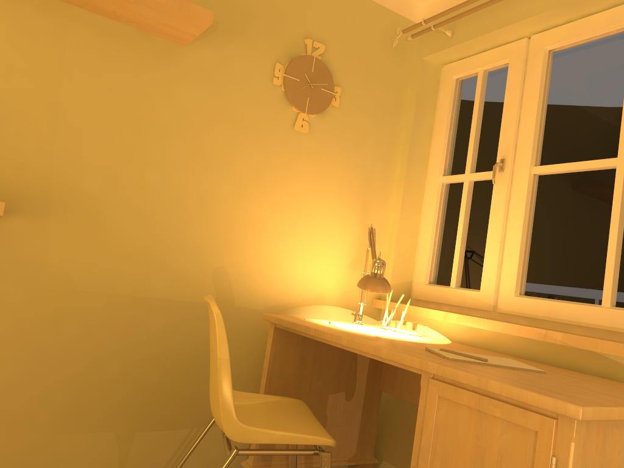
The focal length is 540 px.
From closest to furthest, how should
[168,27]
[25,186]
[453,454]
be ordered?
[453,454], [25,186], [168,27]

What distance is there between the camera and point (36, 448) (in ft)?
6.26

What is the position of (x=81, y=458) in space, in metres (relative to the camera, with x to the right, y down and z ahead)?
(-0.85, 0.83, 1.99)

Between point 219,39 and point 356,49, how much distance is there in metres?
0.72

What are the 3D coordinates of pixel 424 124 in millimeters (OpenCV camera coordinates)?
(584, -568, 2808)

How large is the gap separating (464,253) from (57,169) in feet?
5.77

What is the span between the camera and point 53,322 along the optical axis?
6.34 feet

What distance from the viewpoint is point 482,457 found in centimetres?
128

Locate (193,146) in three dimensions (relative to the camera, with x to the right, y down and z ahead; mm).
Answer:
(-483, -356, 2203)

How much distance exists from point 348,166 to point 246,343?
38.0 inches

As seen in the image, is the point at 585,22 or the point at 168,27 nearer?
the point at 168,27

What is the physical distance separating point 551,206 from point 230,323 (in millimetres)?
1411

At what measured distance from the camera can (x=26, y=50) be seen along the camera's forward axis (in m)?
1.88

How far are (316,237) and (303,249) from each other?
0.09m

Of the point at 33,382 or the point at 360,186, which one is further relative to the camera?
the point at 360,186

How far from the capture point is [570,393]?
4.11ft

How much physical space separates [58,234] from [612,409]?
5.82ft

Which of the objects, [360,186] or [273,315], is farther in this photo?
[360,186]

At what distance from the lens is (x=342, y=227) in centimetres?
260

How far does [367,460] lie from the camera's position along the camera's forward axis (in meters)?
2.47

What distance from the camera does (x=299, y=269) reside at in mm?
2476

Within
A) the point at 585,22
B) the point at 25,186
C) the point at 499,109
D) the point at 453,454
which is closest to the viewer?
the point at 453,454

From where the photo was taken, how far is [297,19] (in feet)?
8.06
